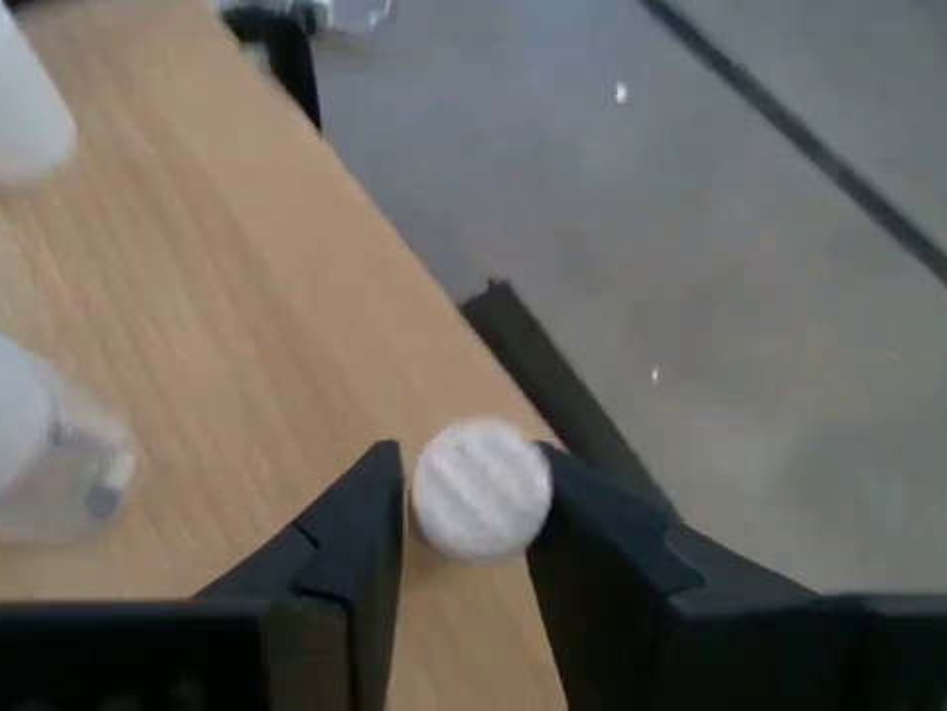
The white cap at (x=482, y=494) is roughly 1.9 centimetres across.
